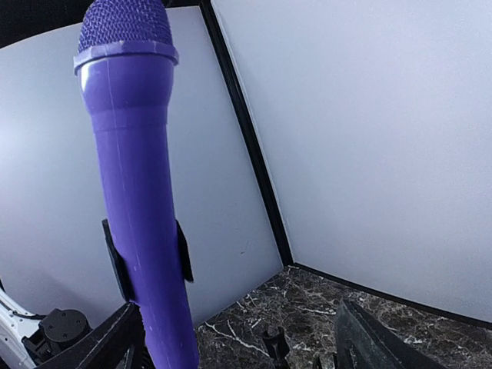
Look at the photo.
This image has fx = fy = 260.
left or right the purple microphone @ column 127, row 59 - left
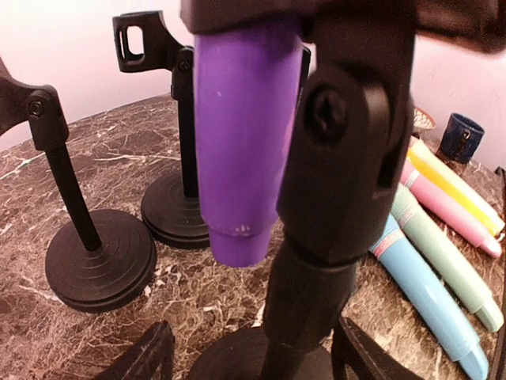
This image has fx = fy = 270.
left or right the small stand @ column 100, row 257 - left
